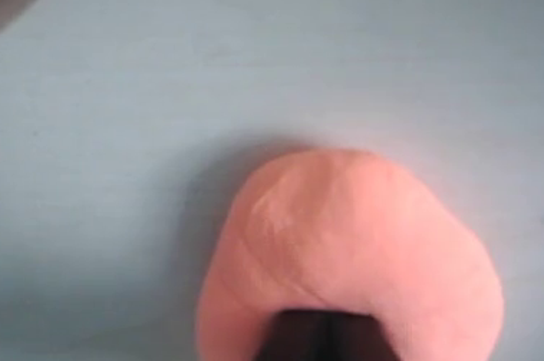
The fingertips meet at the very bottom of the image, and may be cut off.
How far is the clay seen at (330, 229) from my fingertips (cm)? 2.5
